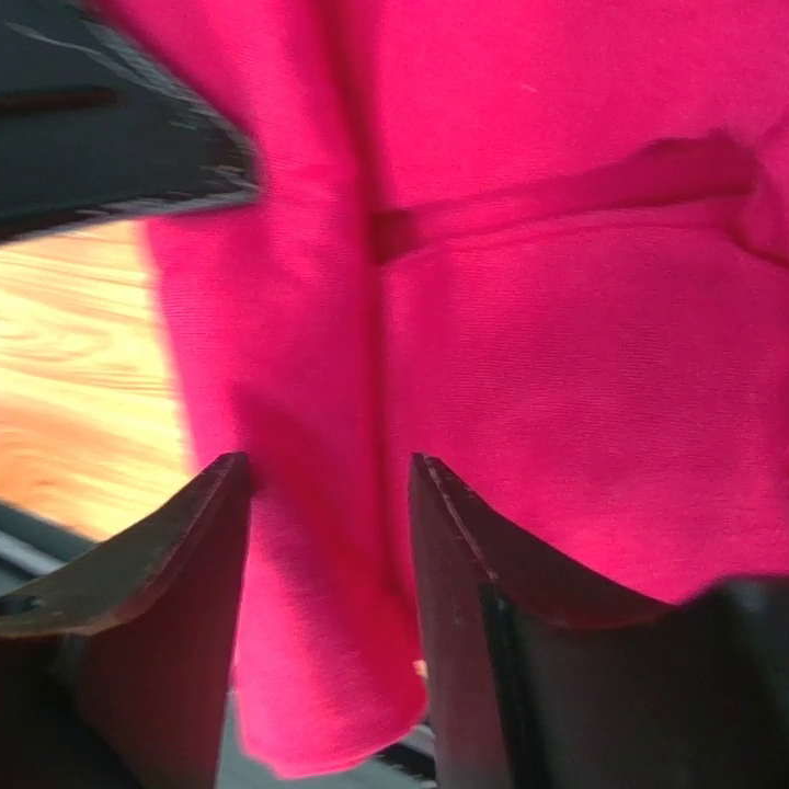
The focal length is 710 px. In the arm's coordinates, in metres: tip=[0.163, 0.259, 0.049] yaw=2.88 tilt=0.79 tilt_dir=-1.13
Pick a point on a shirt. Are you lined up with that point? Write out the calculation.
Shirt: at (592, 329)
Going straight down, the gripper lands at: (374, 442)
Offset right in the picture ≈ 0.044 m
Offset up in the picture ≈ 0.029 m
Picture right, in the arm's axes = (cos(yaw), sin(yaw)) = (cos(2.88), sin(2.88)) = (-0.966, 0.259)
Picture up, in the arm's axes = (-sin(yaw), cos(yaw)) = (-0.259, -0.966)
Move = offset right · picture right + offset up · picture up = 0.044 · (-0.966, 0.259) + 0.029 · (-0.259, -0.966) = (-0.050, -0.017) m
Target = tip + move = (0.163, 0.259) + (-0.050, -0.017) = (0.113, 0.242) m
Distance to move = √((-0.050)² + (-0.017)²) = 0.053 m
Lined up (within 0.02 m)? 0.053 ≥ 0.02, so no
